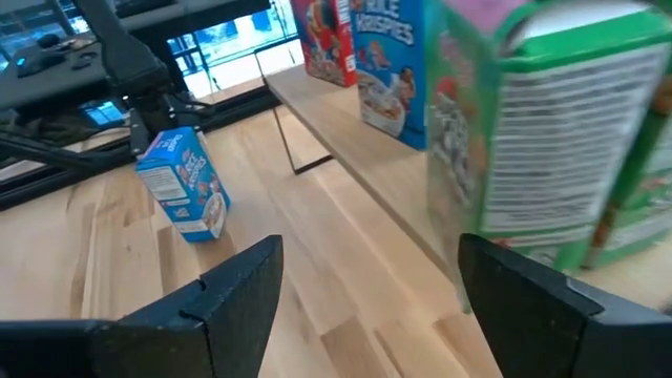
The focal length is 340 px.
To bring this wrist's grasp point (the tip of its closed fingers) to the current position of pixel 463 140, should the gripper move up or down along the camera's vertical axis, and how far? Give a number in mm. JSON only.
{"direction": "up", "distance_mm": 35}

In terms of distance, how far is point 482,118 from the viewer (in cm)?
9.3

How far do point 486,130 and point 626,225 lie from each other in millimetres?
96

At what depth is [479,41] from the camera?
87 millimetres

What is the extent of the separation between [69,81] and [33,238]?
0.534 metres

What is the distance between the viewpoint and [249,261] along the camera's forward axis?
0.084 metres

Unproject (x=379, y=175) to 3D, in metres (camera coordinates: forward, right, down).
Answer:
(0.237, 0.025, -0.009)

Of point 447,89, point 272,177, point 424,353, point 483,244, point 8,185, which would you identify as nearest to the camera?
point 483,244

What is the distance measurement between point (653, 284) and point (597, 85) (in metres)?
0.127

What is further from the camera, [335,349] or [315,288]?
[315,288]

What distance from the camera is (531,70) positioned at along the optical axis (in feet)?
0.244

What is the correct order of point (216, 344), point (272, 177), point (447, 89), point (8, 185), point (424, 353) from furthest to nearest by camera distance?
point (8, 185)
point (272, 177)
point (424, 353)
point (447, 89)
point (216, 344)

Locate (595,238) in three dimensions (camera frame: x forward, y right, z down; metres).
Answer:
(0.147, 0.110, 0.022)

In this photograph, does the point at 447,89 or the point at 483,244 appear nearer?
the point at 483,244

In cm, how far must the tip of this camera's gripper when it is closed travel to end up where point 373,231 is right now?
28.9

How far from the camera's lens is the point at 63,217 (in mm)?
518

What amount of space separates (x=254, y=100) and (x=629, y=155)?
660mm

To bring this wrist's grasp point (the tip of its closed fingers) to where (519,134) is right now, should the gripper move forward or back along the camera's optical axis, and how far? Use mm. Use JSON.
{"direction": "back", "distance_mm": 23}

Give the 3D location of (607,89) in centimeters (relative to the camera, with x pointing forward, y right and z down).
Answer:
(7.7, 6.0, -2.3)

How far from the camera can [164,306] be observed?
6.3cm

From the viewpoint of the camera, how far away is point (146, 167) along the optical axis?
0.351m

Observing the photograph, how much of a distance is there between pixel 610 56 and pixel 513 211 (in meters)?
0.047

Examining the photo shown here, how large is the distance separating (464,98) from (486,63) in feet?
0.072

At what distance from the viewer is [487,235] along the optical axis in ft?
0.368

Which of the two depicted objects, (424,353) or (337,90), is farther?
(337,90)

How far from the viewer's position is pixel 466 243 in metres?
0.100

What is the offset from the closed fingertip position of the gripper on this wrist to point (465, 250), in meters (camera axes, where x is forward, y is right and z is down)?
(-0.009, 0.026, 0.000)
